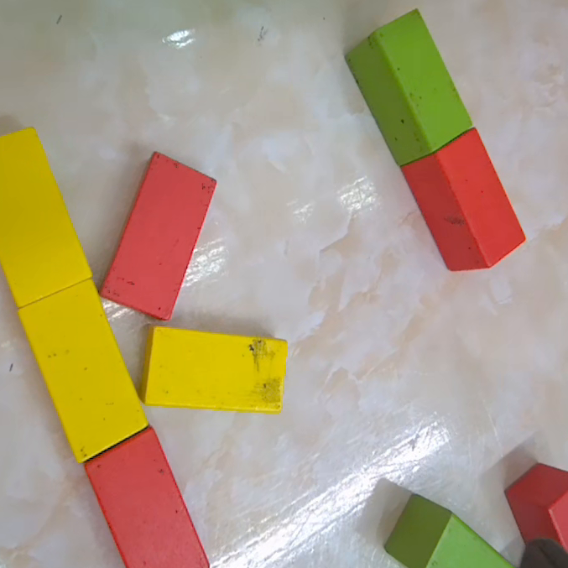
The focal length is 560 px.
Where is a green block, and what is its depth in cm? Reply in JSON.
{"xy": [397, 65], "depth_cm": 26.6}
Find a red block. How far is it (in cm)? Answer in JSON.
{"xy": [174, 195], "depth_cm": 23.7}
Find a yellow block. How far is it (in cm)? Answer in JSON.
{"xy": [6, 170], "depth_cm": 21.5}
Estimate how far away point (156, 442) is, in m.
0.224
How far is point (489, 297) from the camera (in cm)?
30.5
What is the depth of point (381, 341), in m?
0.280
